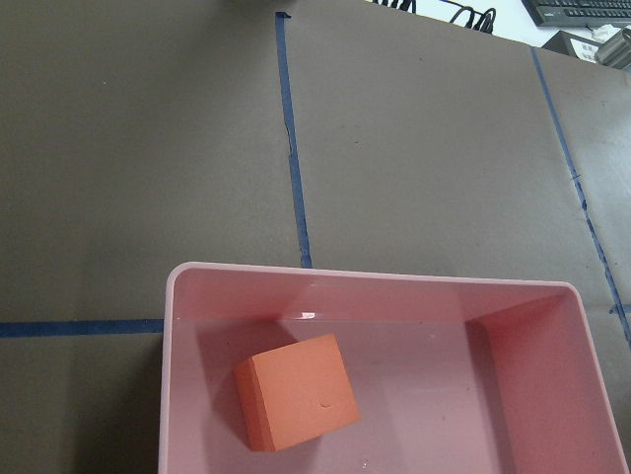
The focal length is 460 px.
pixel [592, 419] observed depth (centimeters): 35
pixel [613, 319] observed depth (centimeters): 53
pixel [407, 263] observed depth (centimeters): 45
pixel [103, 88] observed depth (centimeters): 40
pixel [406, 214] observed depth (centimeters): 47
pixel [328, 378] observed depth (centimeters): 31
